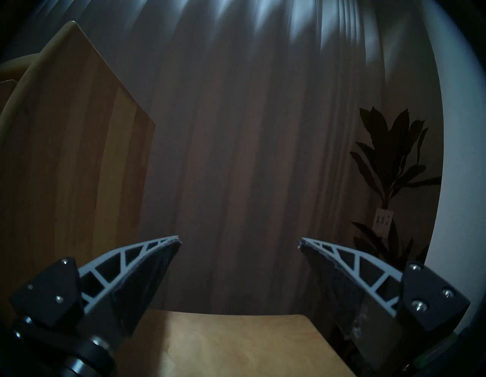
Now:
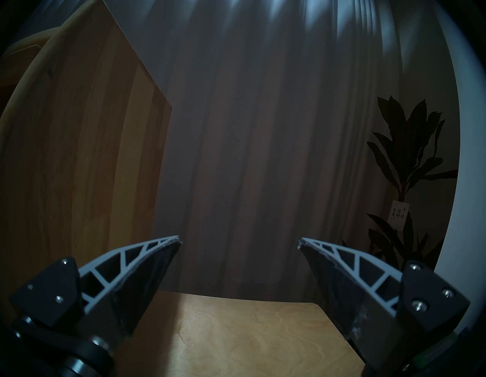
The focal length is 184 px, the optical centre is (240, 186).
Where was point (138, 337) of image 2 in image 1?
[127, 356]
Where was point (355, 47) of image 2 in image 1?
[338, 58]
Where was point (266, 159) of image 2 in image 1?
[252, 170]
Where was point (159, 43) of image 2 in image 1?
[144, 54]
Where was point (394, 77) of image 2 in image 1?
[376, 87]
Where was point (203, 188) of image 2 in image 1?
[189, 200]
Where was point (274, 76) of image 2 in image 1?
[259, 89]
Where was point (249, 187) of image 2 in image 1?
[236, 199]
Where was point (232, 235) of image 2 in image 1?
[219, 247]
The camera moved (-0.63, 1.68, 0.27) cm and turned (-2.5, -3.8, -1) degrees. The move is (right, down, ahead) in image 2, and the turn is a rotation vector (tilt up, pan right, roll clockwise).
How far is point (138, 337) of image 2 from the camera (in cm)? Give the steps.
Match in image 1: (127, 356)
Lens distortion: too large to triangulate
Depth ≈ 25.1 cm
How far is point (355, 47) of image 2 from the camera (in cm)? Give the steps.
Match in image 1: (338, 58)
Lens distortion: too large to triangulate
Depth ≈ 94.4 cm
